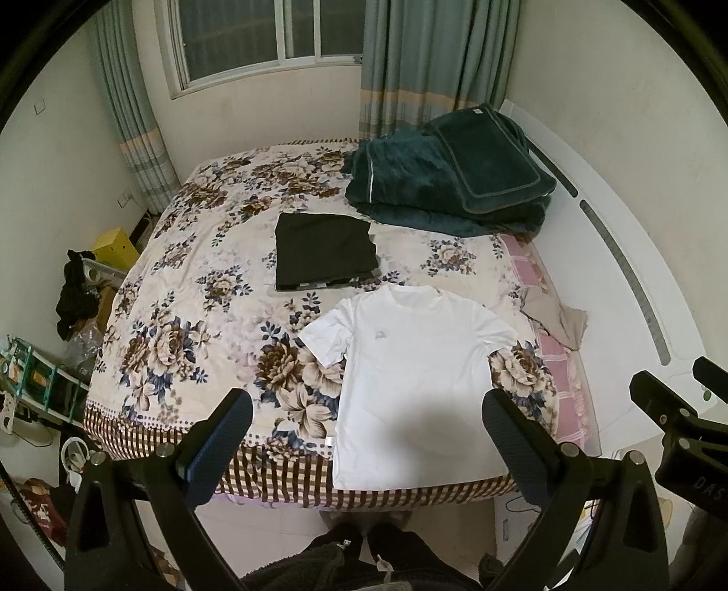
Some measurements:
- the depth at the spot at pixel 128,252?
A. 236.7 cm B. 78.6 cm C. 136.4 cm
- C. 136.4 cm
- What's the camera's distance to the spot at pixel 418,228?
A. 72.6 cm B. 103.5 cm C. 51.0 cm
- B. 103.5 cm
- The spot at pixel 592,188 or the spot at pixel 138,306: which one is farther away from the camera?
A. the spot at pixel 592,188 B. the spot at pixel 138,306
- B. the spot at pixel 138,306
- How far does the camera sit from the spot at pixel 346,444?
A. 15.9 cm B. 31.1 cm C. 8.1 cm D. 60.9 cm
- D. 60.9 cm
